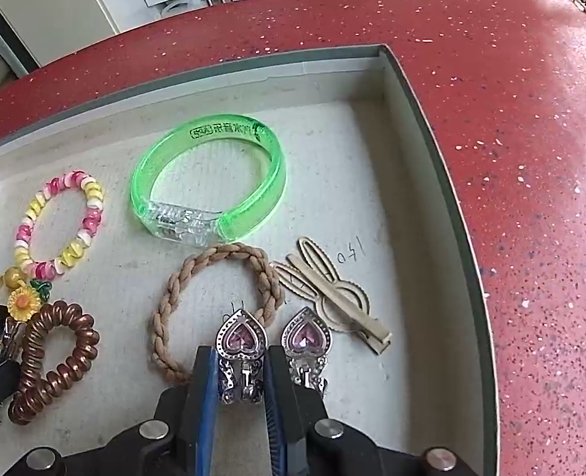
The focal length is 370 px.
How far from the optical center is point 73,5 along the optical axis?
0.636 meters

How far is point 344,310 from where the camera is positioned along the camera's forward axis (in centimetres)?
13.0

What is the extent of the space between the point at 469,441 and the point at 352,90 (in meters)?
0.168

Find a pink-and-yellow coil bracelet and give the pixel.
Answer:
[61,228]

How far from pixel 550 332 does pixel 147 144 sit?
223 millimetres

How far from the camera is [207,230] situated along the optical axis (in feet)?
0.491

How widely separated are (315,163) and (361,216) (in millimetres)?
36

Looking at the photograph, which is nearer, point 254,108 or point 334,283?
point 334,283

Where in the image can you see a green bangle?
[209,180]

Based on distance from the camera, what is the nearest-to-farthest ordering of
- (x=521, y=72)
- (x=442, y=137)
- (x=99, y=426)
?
(x=99, y=426) → (x=442, y=137) → (x=521, y=72)

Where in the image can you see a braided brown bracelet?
(215, 301)

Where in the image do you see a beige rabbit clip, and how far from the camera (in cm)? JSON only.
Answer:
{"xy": [332, 298], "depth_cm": 13.4}

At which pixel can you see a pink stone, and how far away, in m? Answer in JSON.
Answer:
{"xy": [243, 340], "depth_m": 0.128}

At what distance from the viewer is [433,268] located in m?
0.134

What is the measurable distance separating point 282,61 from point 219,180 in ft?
0.227

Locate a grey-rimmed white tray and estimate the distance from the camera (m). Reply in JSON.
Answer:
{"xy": [348, 155], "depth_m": 0.172}

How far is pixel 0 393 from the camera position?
0.374ft

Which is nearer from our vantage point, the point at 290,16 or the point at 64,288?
the point at 64,288

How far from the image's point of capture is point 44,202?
18.9cm

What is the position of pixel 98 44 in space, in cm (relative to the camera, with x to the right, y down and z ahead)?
(-19.0, -20.5, 30.6)

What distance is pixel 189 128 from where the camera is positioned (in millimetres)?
182

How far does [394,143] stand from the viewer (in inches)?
6.71

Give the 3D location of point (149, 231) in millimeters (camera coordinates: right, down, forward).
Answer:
(-66, -4, 163)
